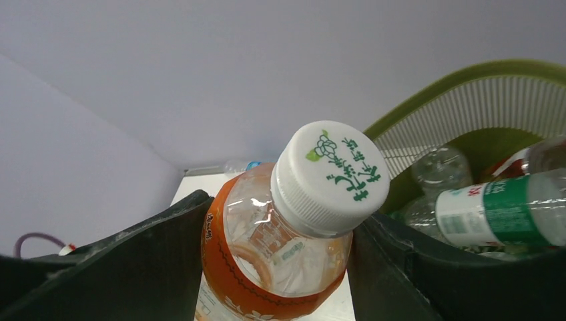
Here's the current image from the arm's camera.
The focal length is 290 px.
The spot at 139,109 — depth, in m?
About 0.835 m from the camera.
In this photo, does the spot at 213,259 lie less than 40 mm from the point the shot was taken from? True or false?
False
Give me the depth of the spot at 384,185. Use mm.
Roughly 82 mm from the viewpoint.
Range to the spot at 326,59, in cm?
Maybe 52.9 cm.
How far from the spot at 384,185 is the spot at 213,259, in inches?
Looks like 2.4 in.
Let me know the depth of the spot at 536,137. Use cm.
I'd estimate 33.3 cm.
